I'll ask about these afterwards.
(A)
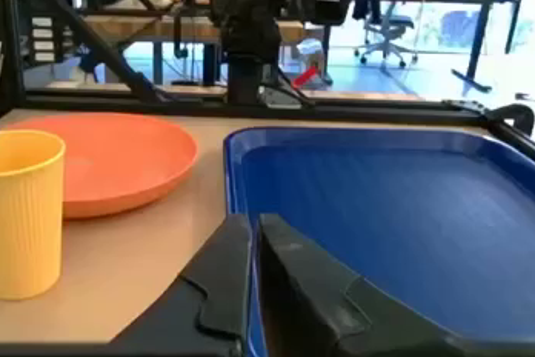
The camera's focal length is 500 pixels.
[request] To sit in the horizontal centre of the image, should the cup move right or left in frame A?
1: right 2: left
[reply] 1: right
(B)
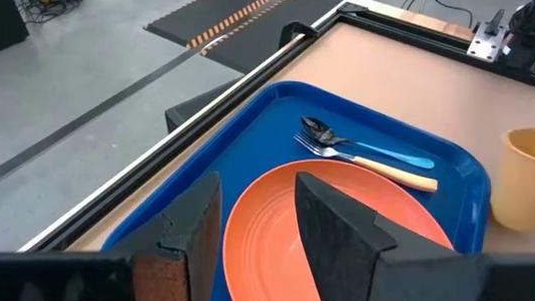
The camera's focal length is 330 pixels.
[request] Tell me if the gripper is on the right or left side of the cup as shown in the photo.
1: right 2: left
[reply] 2: left
